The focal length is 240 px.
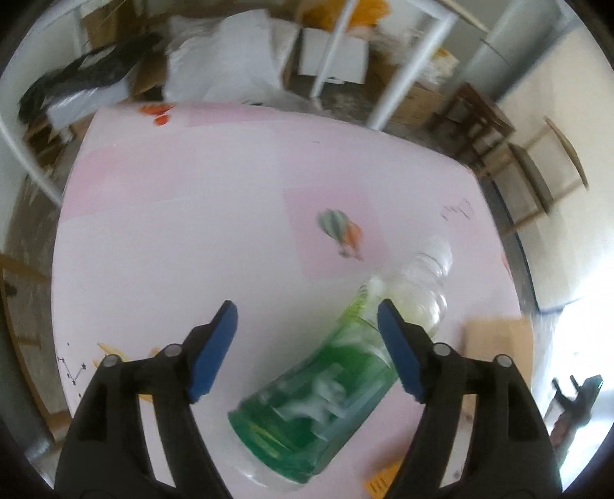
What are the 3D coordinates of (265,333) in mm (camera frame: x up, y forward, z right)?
(-62, 155, -31)

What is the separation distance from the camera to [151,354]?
12.5 centimetres

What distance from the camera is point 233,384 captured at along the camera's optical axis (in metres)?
0.135

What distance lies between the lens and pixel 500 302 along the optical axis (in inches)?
8.88

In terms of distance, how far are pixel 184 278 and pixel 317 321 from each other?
0.104 m

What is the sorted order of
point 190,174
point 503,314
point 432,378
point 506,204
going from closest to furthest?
point 432,378 → point 190,174 → point 503,314 → point 506,204

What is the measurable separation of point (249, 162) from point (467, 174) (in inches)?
13.23

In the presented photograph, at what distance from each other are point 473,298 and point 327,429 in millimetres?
222

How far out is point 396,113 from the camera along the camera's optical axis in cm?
105.7

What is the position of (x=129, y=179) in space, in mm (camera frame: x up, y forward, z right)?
(63, 171, -173)

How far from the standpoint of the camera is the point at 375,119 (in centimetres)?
54.3

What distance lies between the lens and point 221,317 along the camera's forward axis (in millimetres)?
95

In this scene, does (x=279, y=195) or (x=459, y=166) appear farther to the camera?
(x=459, y=166)

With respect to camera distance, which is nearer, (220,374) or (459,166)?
(220,374)

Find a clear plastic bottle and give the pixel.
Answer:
[345,361]

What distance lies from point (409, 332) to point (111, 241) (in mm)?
220

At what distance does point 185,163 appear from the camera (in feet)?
0.633

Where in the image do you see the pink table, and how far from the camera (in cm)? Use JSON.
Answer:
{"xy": [184, 230], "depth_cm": 16.9}

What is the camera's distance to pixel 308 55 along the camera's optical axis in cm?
90.5
